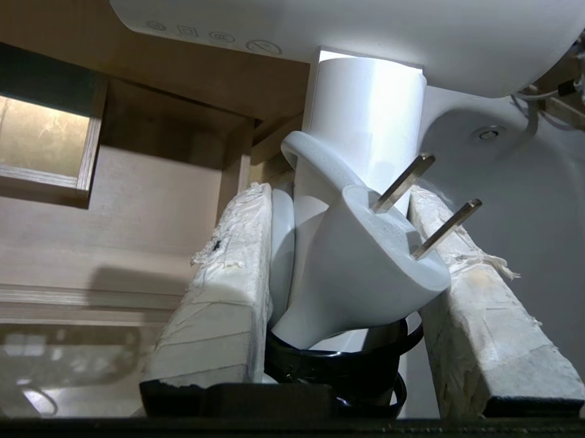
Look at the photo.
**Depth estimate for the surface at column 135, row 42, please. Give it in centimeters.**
I'd estimate 47.9cm.

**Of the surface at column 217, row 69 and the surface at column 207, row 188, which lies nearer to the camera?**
The nearer one is the surface at column 217, row 69.

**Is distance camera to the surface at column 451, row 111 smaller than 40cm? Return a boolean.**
false

